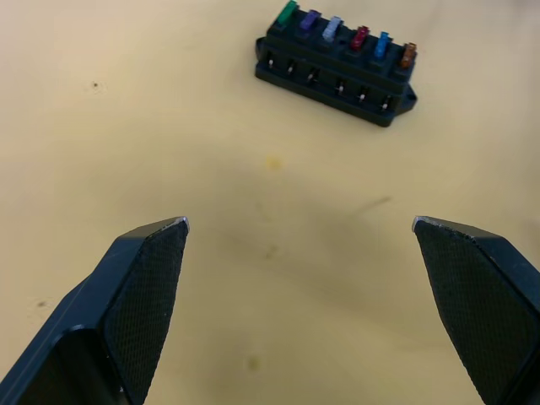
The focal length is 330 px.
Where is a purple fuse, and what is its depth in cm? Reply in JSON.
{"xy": [312, 16], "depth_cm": 19.8}
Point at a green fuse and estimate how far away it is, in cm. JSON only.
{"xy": [283, 17], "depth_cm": 19.8}
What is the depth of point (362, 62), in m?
0.192
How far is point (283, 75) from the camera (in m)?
0.207
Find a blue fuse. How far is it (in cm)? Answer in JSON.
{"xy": [329, 34], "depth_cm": 19.2}
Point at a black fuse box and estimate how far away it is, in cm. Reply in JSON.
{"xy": [310, 55], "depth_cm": 19.6}
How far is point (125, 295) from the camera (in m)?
0.061
